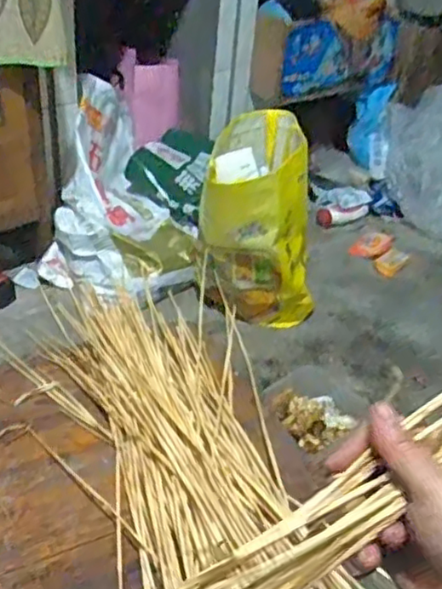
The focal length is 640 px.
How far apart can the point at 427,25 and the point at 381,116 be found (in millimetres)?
340

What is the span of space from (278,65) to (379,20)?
1.004 ft

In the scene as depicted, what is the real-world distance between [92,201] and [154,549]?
103.6 cm

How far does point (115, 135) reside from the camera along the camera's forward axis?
5.848ft

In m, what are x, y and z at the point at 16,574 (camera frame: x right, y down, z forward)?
(-0.214, 0.294, 0.631)

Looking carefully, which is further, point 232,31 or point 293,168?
point 232,31

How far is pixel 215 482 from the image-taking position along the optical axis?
64.7cm

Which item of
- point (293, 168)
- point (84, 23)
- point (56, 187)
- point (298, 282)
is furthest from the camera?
point (84, 23)

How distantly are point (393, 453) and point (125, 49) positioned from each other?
1.728m

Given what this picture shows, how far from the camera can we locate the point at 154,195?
5.628 ft

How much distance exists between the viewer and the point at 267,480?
27.70 inches

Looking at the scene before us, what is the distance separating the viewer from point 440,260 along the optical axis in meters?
1.837

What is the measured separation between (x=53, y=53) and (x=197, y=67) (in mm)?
666

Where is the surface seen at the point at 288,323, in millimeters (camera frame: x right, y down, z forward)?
(152, 68, 1499)

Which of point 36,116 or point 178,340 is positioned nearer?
point 178,340

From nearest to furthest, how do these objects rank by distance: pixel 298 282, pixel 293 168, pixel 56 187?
pixel 293 168 → pixel 298 282 → pixel 56 187

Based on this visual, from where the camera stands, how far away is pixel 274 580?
0.329 metres

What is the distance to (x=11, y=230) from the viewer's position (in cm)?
150.3

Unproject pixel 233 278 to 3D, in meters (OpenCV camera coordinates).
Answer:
(0.026, -0.031, 1.418)

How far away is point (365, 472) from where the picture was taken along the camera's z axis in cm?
35.1

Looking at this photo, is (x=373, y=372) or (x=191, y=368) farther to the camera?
(x=373, y=372)

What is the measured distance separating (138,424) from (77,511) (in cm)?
12.4

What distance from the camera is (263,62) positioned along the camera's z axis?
1.897 m
